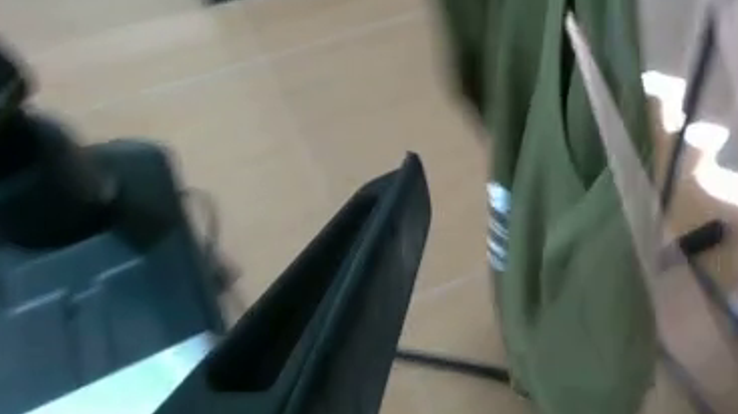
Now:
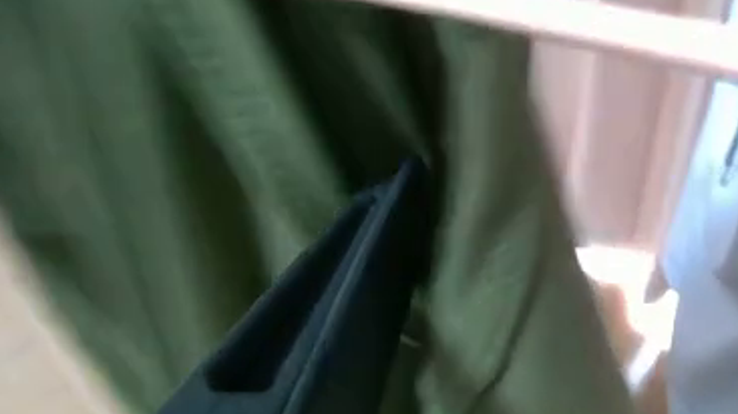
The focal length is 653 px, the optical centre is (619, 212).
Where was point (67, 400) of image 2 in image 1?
[309, 193]
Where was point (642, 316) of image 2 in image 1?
out of view
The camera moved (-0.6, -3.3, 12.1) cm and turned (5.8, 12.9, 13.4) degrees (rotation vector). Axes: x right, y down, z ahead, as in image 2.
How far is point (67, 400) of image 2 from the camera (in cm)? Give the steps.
Same point in image 1: (309, 193)
Lens distortion: too large to triangulate
Estimated depth ≈ 103.7 cm
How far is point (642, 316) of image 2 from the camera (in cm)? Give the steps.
Same point in image 1: out of view, so can't triangulate
Estimated depth ≈ 126.2 cm
